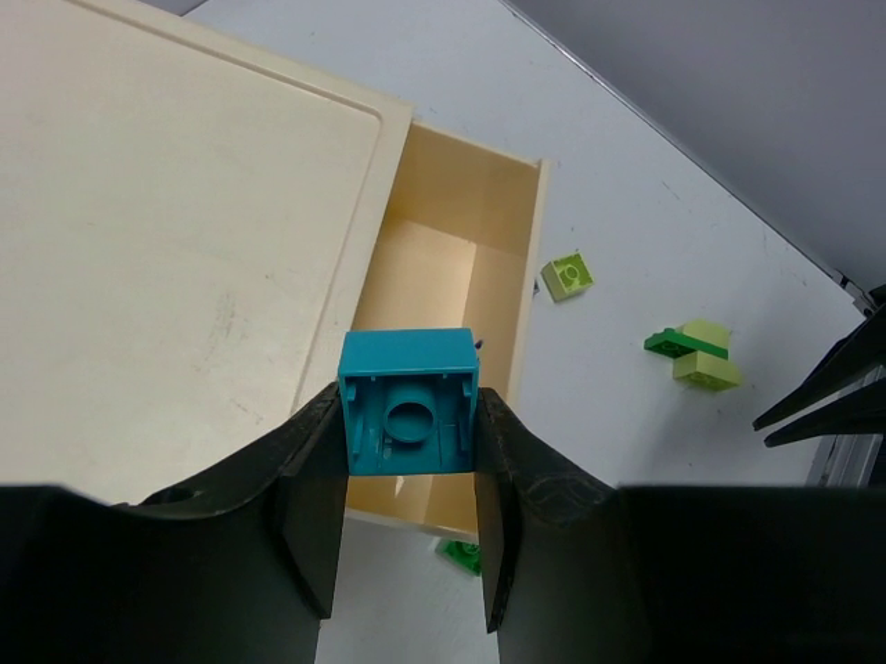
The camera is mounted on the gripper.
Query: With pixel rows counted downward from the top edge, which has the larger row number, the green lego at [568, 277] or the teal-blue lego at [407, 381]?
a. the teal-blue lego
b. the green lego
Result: a.
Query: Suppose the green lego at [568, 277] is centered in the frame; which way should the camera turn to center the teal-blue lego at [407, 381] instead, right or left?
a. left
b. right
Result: a.
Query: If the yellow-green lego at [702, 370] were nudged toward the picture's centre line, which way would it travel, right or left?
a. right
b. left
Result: b.
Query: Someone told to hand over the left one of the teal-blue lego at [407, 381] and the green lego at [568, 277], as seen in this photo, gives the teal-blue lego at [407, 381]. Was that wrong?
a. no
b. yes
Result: a.
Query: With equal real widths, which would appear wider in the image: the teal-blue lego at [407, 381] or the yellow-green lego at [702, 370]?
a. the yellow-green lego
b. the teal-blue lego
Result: b.
